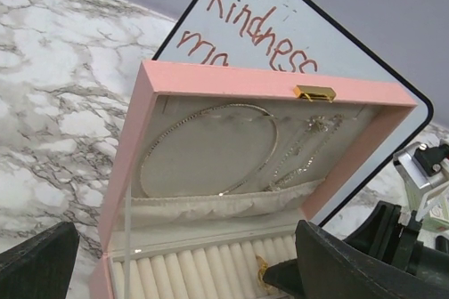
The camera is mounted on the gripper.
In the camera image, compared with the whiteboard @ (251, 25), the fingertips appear lower.
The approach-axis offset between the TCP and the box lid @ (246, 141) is 13.3 cm.
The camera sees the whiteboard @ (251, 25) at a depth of 44.6 cm.
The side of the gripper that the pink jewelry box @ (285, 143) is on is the right.
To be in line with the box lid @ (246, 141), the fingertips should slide 4.1 cm to the right.
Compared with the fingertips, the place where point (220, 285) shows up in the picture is lower.
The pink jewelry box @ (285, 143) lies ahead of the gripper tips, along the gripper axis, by 14.7 cm.
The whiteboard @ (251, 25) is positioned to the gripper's right.
